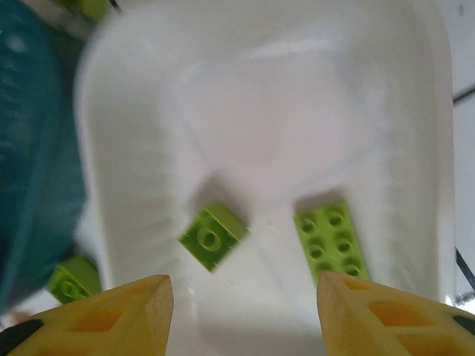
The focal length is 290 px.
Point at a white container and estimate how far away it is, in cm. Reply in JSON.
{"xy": [148, 112], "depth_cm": 20.7}
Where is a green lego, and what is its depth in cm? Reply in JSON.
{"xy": [74, 280], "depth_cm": 23.2}
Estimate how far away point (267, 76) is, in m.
0.18
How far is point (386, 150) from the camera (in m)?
0.17
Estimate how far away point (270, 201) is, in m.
0.19
